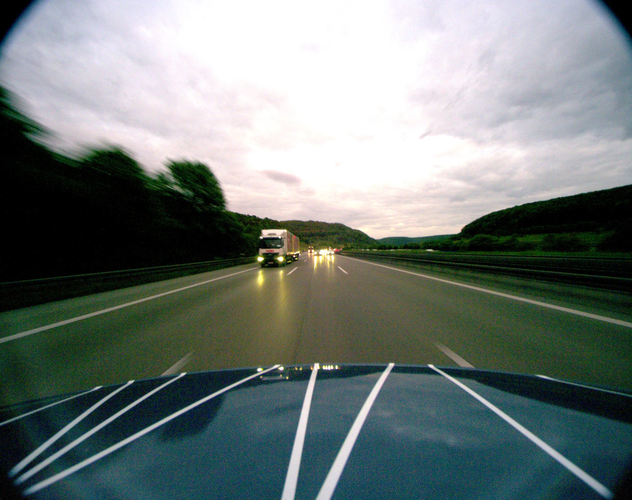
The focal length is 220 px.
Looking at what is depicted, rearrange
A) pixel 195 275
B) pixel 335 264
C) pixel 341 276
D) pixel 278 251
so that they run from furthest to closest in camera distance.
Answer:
pixel 335 264 > pixel 278 251 > pixel 195 275 > pixel 341 276

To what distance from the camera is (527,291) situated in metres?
8.32

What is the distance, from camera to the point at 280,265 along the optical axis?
23.6m

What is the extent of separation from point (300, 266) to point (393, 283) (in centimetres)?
1223

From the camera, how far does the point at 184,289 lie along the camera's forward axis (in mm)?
10198

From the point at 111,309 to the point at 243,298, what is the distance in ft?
12.7

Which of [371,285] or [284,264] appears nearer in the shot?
[371,285]

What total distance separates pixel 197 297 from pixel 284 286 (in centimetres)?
362

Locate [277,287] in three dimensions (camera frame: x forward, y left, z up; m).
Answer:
(10.19, 1.83, -1.60)

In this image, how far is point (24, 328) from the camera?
17.0 feet

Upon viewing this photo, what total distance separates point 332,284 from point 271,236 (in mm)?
13523

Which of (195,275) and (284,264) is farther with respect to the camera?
(284,264)

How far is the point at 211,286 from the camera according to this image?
34.9ft

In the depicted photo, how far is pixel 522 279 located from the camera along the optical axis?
777cm

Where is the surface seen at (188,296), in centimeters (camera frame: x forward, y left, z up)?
(854, 494, -169)

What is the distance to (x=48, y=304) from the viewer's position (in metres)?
7.62

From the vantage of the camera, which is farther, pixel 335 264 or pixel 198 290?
pixel 335 264

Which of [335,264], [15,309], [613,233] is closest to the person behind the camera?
[15,309]

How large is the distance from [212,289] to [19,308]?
17.9ft

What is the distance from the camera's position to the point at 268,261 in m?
21.1

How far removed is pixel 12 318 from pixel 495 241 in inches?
3740

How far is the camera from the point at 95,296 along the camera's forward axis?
8.81 metres

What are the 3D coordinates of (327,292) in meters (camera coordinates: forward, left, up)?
(8.56, -0.41, -1.53)
